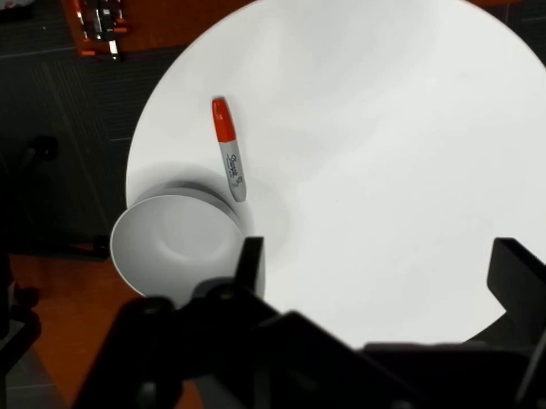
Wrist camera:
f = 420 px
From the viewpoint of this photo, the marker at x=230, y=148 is 20.6 in away.
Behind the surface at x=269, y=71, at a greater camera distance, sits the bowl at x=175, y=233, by 4.3 in.
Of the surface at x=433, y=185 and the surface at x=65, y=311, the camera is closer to the surface at x=433, y=185.
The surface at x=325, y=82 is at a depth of 19.3 in.
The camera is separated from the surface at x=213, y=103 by 19.6 in.
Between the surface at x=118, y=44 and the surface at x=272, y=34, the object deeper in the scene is the surface at x=118, y=44.
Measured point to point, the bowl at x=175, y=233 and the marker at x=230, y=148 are 6.1 in apart.
